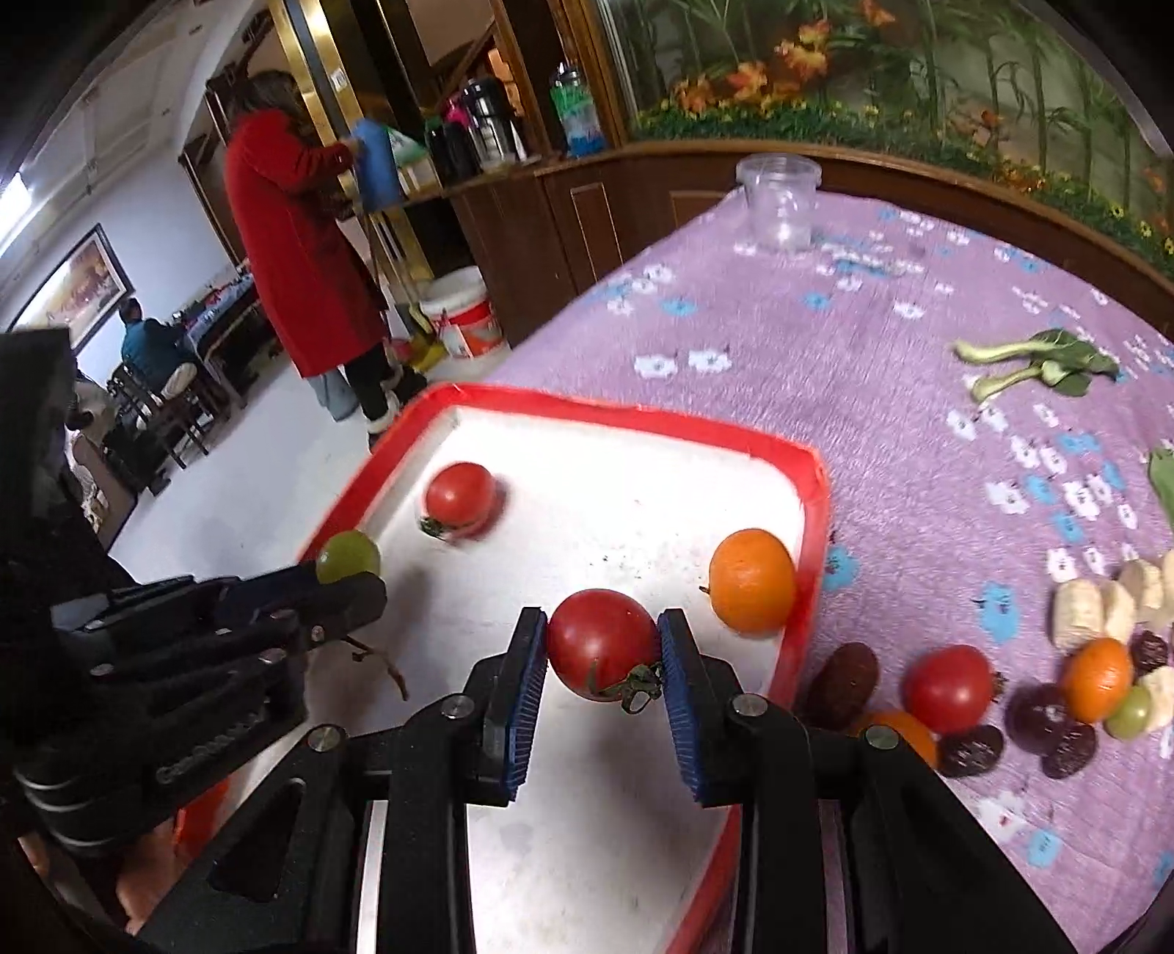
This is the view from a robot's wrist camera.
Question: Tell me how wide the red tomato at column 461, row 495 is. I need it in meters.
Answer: Somewhere near 0.031 meters.

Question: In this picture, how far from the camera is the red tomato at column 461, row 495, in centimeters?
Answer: It's 18.5 centimeters away.

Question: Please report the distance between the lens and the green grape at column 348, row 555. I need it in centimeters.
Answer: It's roughly 15.2 centimeters from the lens.

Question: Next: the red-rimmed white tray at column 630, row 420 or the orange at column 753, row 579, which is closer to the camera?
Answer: Pretty sure it's the orange.

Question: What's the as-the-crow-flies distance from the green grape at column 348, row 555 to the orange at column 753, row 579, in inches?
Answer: Around 5.7 inches.

